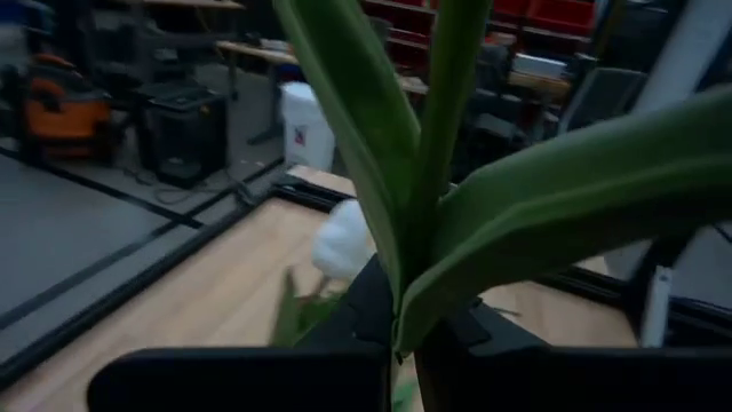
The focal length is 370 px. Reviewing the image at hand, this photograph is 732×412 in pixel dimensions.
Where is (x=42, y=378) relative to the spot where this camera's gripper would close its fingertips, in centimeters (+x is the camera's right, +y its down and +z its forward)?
(-36.5, 16.5, 29.0)

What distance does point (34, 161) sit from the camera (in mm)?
2350

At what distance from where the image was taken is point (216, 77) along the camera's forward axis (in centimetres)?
403.0

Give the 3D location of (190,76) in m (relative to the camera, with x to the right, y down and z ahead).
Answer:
(-1.760, -1.318, 3.638)

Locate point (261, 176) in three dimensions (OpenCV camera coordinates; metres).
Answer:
(-0.771, -0.235, 2.667)

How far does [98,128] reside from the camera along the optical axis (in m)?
2.38

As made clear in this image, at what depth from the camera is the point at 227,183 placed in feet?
8.22

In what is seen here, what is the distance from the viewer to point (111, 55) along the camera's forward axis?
3217 millimetres

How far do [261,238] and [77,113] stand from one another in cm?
234.6

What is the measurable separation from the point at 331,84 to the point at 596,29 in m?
4.29

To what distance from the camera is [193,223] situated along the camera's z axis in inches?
81.67

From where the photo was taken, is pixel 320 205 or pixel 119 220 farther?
pixel 119 220

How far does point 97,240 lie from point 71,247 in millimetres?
107

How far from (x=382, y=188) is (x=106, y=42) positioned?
4.09 meters

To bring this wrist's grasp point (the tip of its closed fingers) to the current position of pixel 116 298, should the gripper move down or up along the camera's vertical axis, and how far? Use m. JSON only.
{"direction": "down", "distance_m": 0.099}

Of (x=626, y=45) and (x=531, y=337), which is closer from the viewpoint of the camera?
(x=531, y=337)

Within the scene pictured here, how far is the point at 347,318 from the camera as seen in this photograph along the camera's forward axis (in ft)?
0.22

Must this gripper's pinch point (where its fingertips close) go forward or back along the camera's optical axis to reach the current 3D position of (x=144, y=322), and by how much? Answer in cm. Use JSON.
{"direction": "forward", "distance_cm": 37.3}

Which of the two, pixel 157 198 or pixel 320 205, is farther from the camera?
pixel 157 198

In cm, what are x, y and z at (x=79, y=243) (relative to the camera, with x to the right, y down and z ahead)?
(-141.1, 16.5, 178.9)

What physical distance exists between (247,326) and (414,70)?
9.492ft

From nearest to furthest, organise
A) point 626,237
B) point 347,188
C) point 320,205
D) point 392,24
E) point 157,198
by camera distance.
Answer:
point 626,237 → point 320,205 → point 347,188 → point 157,198 → point 392,24

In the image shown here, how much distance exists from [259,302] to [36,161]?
2.71 meters

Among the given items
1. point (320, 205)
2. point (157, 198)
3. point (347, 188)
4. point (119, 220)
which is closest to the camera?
point (320, 205)

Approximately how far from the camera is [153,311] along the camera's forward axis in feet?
1.64

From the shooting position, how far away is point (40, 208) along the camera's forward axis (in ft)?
6.43

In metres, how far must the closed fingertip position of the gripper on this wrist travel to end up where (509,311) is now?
0.57
